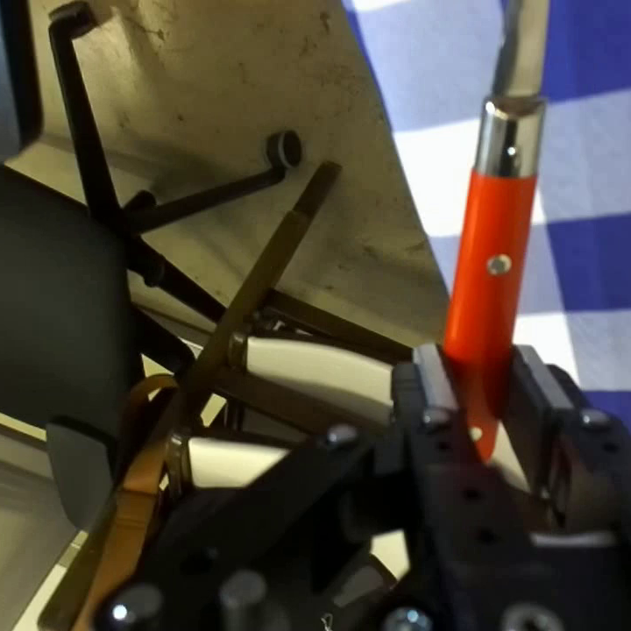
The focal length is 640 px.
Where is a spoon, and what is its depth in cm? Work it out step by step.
Position in the image: (501, 211)
Opposite edges: (463, 222), (529, 232)
Size in the image = sqrt((529 - 463)^2 + (232 - 222)^2) = 67 px
Real size: about 1.5 cm
Depth = focal length * real size / size in the image = 640 * 1.5 / 67 = 14.3 cm
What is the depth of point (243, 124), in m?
1.227
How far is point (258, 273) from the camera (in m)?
0.954
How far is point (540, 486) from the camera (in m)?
0.133
